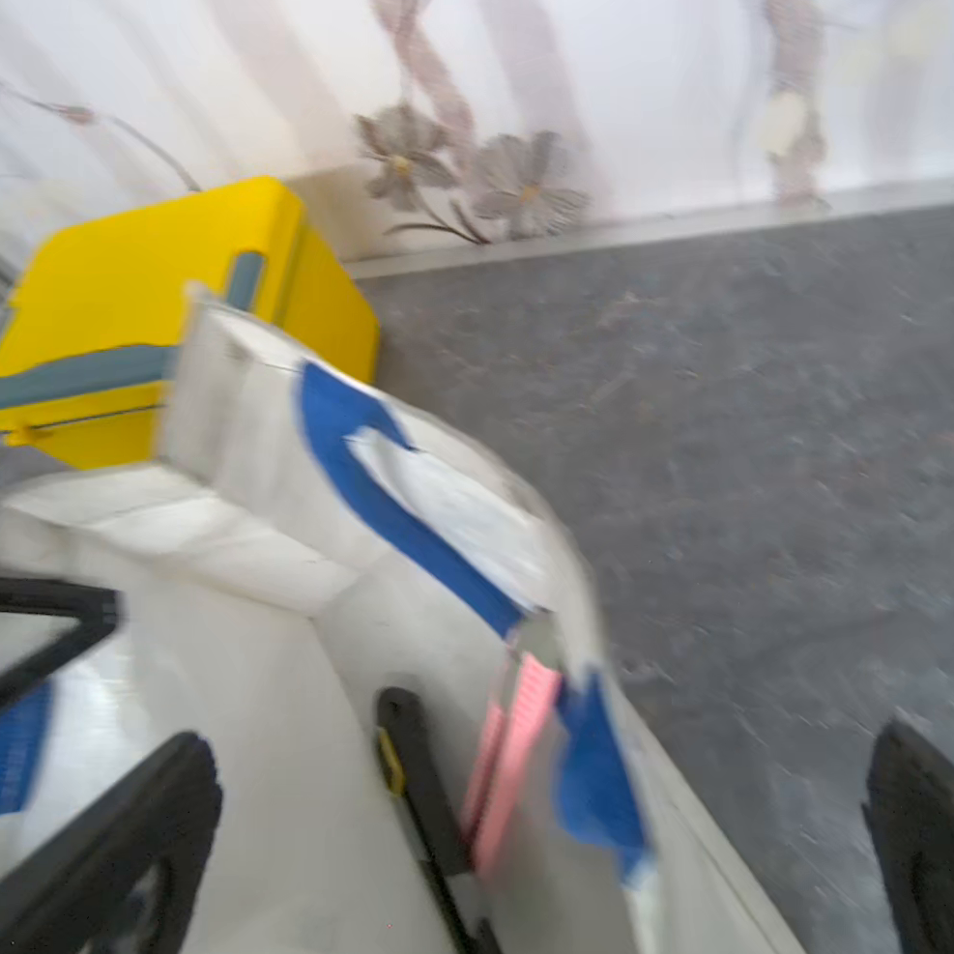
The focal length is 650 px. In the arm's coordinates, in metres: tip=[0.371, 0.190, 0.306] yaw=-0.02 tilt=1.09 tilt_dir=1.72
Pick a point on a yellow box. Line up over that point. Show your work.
Yellow box: at (69, 376)
Going straight down, the gripper lands at: (614, 813)
Offset right in the image ≈ -0.344 m
Offset up in the image ≈ 0.229 m
Image right, in the arm's axes = (cos(yaw), sin(yaw)) = (cos(-0.02), sin(-0.02)) = (1.000, -0.020)
Image up, in the arm's axes = (-sin(yaw), cos(yaw)) = (0.020, 1.000)
Move = offset right · image right + offset up · image up = -0.344 · (1.000, -0.020) + 0.229 · (0.020, 1.000) = (-0.339, 0.236) m
Goal = tip + move = (0.371, 0.190) + (-0.339, 0.236) = (0.032, 0.426) m
Length of the move = √((-0.339)² + 0.236²) = 0.413 m
Lined up already (within 0.02 m)? 0.413 ≥ 0.02, so no
